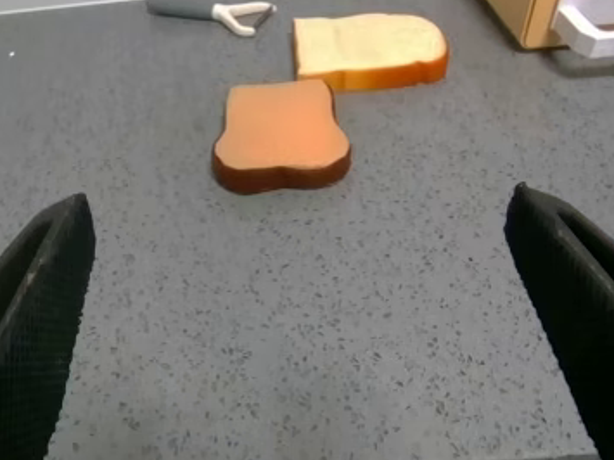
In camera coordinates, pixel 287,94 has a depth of 43.6 centimeters.
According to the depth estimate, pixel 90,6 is 61.8 centimeters from the camera.
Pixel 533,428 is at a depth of 27.1 centimeters.
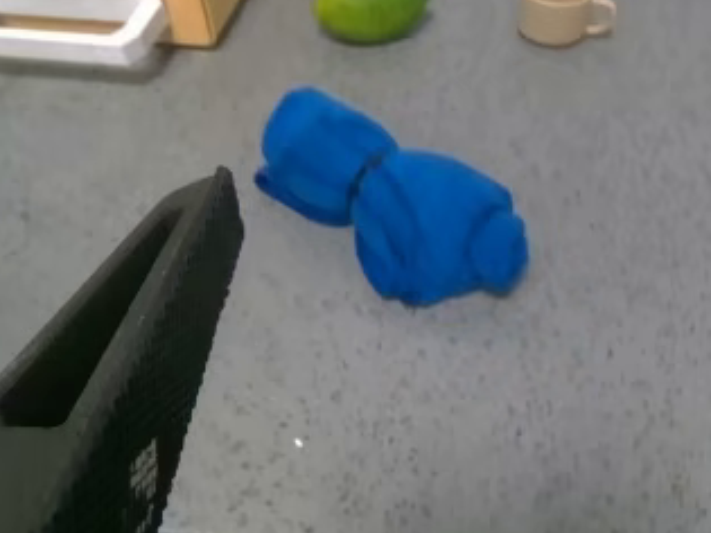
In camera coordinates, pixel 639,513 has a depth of 30.7 centimeters.
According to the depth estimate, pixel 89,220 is 45.4 centimeters from the camera.
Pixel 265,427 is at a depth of 35.4 centimeters.
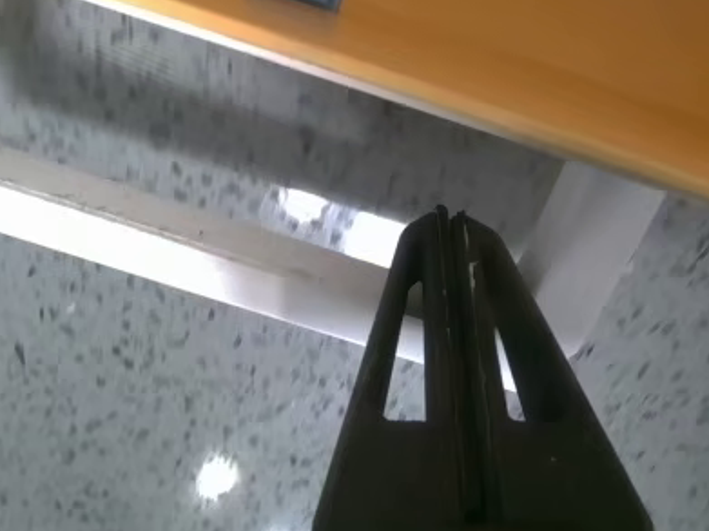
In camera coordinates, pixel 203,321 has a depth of 17.4 centimeters.
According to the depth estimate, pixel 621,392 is 16.4 centimeters from the camera.
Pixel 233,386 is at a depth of 18.4 centimeters.
